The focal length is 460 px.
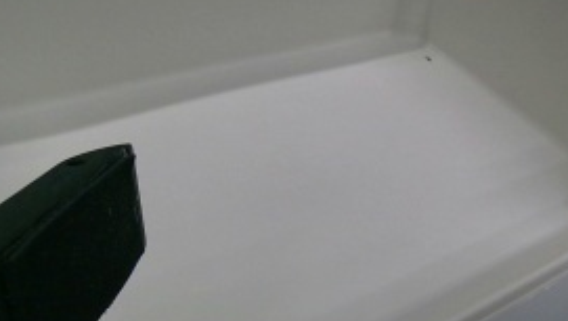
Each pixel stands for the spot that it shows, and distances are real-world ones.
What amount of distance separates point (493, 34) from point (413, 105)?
0.205 ft

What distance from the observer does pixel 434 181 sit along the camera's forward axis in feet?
0.699

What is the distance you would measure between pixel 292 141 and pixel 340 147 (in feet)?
0.081

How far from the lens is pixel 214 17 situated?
25.8 centimetres

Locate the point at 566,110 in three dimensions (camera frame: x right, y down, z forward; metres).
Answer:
(0.147, -0.026, 0.220)

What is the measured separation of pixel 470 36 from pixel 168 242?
0.209 metres

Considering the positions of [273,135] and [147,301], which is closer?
[147,301]

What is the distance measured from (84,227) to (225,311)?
0.330 feet

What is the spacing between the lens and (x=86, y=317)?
7.8 cm

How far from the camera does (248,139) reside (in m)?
0.235

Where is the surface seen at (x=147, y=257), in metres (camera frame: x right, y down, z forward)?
(-0.052, 0.038, 0.184)

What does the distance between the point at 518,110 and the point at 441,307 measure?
5.46 inches

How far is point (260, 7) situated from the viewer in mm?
265

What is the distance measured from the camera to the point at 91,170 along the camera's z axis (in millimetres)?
84

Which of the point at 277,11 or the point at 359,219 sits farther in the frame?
the point at 277,11

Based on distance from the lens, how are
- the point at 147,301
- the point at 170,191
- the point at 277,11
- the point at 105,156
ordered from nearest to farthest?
the point at 105,156 → the point at 147,301 → the point at 170,191 → the point at 277,11

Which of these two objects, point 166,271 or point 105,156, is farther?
point 166,271

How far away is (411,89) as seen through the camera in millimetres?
268

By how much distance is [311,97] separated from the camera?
0.858ft

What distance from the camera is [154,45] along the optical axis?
0.833 ft

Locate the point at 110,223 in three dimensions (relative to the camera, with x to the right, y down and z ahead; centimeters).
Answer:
(-3.0, 1.1, 8.4)

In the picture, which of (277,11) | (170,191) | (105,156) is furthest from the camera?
(277,11)

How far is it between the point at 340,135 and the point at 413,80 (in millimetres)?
72
